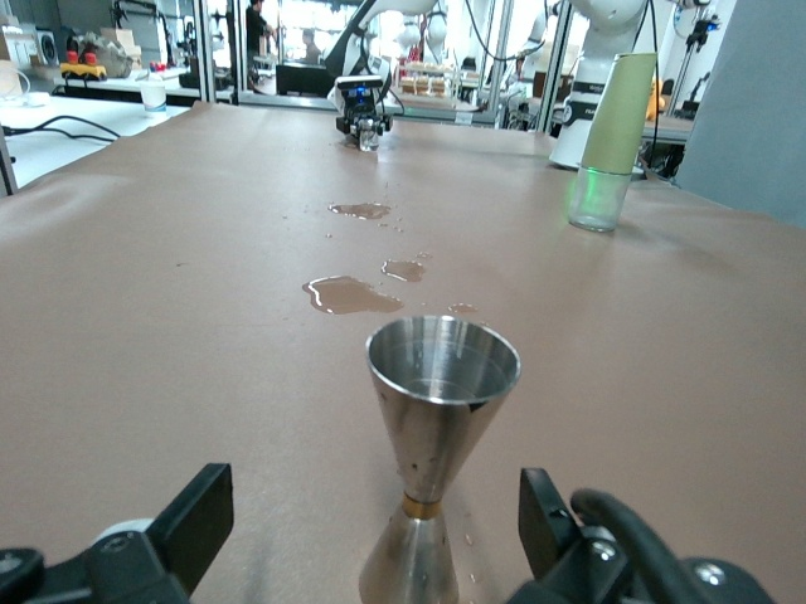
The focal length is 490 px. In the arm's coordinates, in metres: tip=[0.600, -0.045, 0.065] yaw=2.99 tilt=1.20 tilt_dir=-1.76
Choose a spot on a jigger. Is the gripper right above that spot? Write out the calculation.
Jigger: at (446, 371)
Spot straight below the gripper: (376, 491)
Error right in the image ≈ 0.021 m
Error up in the image ≈ 0.020 m
Image right, in the arm's axes = (cos(yaw), sin(yaw)) = (cos(2.99), sin(2.99)) = (-0.989, 0.151)
Image up, in the arm's axes = (-sin(yaw), cos(yaw)) = (-0.151, -0.989)
Move = error right × image right + error up × image up = 0.021 × (-0.989, 0.151) + 0.020 × (-0.151, -0.989) = (-0.024, -0.017) m
Goal = tip + move = (0.600, -0.045) + (-0.024, -0.017) = (0.576, -0.062) m
Distance to move = √((-0.024)² + (-0.017)²) = 0.029 m
Lined up (within 0.02 m)? 0.029 ≥ 0.02, so no
